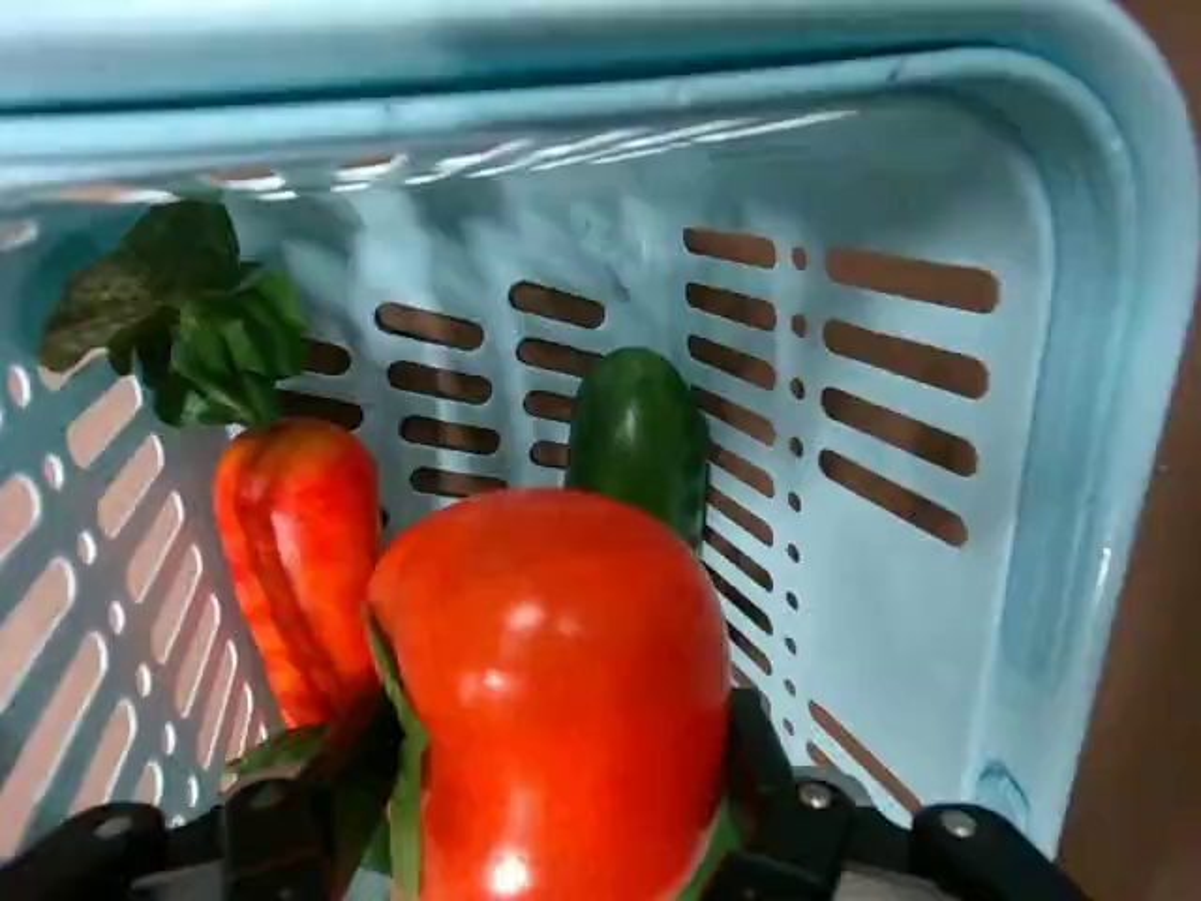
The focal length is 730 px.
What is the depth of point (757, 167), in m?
0.174
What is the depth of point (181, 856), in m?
0.098
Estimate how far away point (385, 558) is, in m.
0.137
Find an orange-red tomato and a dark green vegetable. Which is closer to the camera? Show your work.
Orange-red tomato: pixel (556, 695), depth ≈ 11.3 cm
Dark green vegetable: pixel (638, 434), depth ≈ 21.9 cm
Comparison: 11.3 < 21.9
Answer: orange-red tomato
